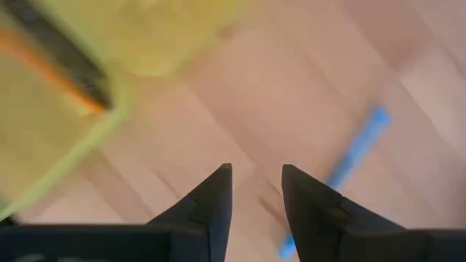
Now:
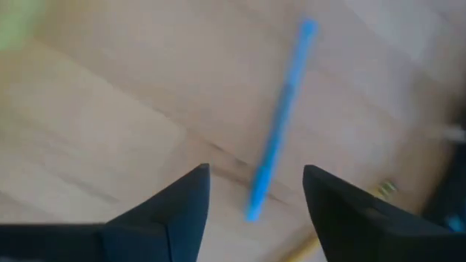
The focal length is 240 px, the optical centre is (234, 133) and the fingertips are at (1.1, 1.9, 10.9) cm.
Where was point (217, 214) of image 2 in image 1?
[258, 244]
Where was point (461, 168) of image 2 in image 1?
out of view
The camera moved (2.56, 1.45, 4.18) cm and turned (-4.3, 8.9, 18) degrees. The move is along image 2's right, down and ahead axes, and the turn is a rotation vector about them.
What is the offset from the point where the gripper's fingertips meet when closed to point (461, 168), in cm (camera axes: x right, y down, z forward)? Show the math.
Same point in image 1: out of view, so can't triangulate
Depth ≈ 20.2 cm
Right of the camera ≈ 19.4 cm
Down from the camera ≈ 2.9 cm
From the fingertips = (right, down, depth) − fingertips = (19.4, 2.9, 20.2) − (1.1, 1.9, 10.9) = (18.3, 1.0, 9.3) cm
Would the fingertips close on that exact spot? no
